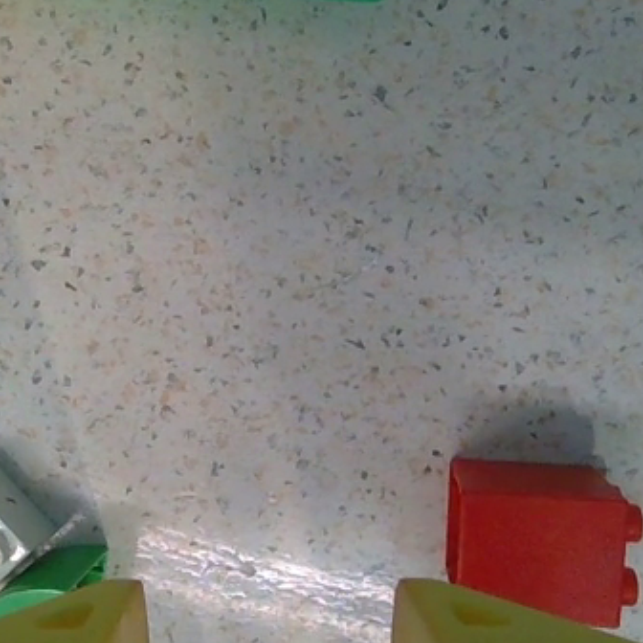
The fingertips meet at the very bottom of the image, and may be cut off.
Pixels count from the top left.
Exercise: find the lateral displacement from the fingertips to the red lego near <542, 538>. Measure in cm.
Something like 6.6 centimeters to the right.
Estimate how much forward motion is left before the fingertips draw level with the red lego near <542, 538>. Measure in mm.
Estimated 70 millimeters.
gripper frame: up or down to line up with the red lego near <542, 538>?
It's down.
